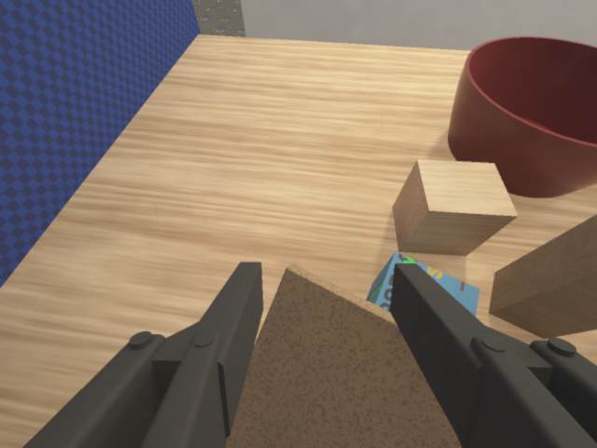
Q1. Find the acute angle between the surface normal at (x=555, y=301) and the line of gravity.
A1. about 90°

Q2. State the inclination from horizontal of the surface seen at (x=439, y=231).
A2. about 90°

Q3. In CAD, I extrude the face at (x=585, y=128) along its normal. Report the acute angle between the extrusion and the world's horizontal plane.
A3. about 18°

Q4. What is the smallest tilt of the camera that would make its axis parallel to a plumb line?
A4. about 32°

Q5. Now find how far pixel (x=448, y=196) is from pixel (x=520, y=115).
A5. about 276mm

